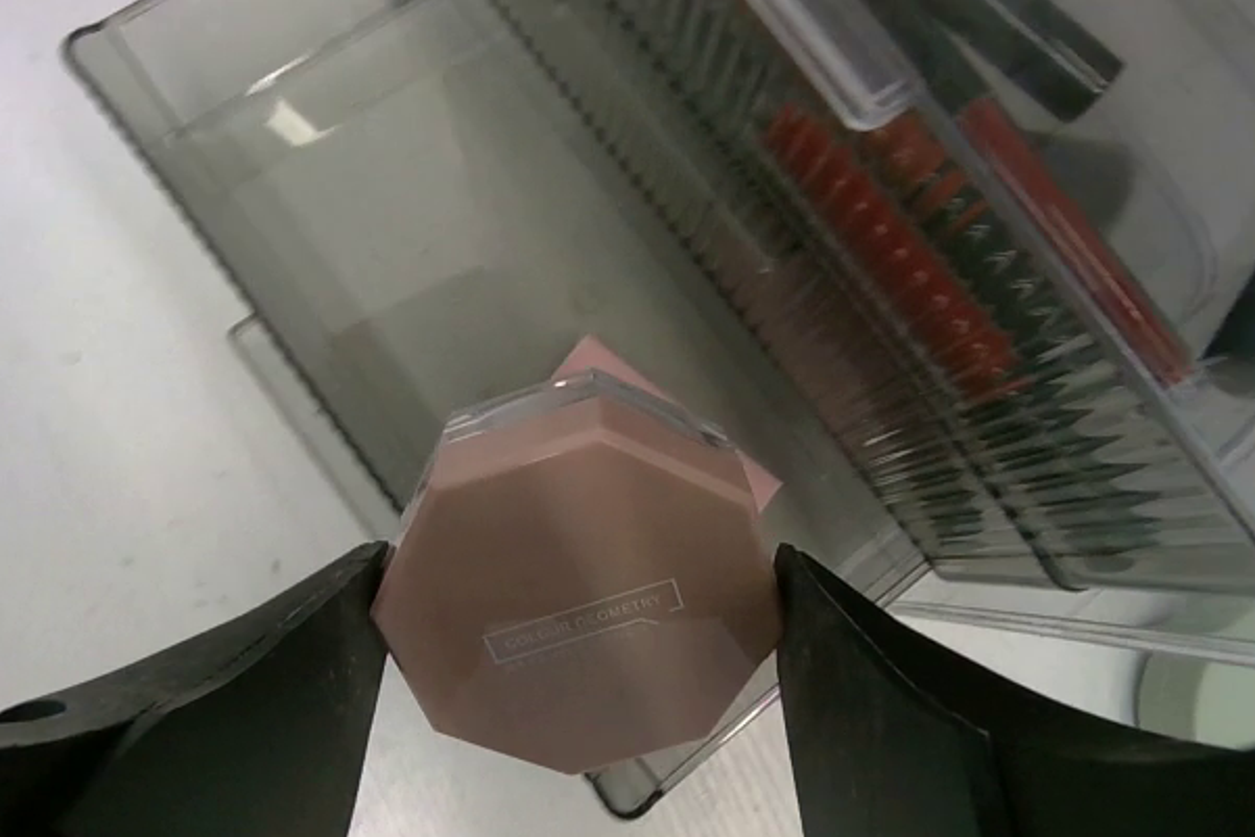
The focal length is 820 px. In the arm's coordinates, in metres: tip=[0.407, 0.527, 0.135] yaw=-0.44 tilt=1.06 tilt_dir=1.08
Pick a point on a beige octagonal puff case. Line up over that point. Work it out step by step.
Beige octagonal puff case: at (579, 612)
Going straight down, the gripper lands at: (584, 568)
Error right in the image ≈ -0.002 m
Error up in the image ≈ -0.008 m
Image right, in the arm's axes = (cos(yaw), sin(yaw)) = (cos(-0.44), sin(-0.44)) = (0.905, -0.426)
Image up, in the arm's axes = (-sin(yaw), cos(yaw)) = (0.426, 0.905)
Move = error right × image right + error up × image up = -0.002 × (0.905, -0.426) + (-0.008) × (0.426, 0.905) = (-0.005, -0.006) m
Goal = tip + move = (0.407, 0.527) + (-0.005, -0.006) = (0.402, 0.521) m
Length of the move = √((-0.005)² + (-0.006)²) = 0.008 m
Already lined up (within 0.02 m)? 0.008 < 0.02, so yes
